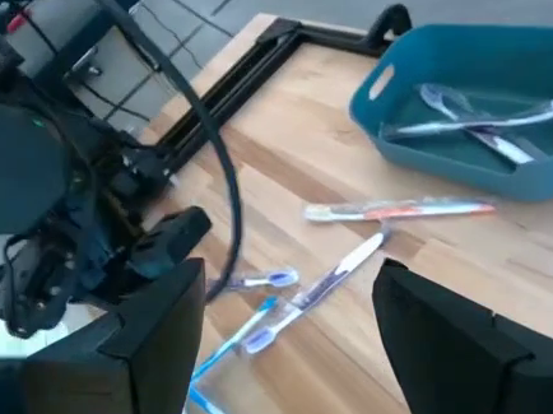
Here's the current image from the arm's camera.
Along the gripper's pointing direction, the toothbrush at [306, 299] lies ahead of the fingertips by 26.0cm.
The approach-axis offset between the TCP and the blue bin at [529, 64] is 31.9cm.
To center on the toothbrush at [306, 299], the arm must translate right.
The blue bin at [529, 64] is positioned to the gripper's right.
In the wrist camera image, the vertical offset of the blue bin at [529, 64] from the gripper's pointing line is 4.5cm up.
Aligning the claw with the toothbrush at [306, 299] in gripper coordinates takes 4.4cm right and 17.8cm down.
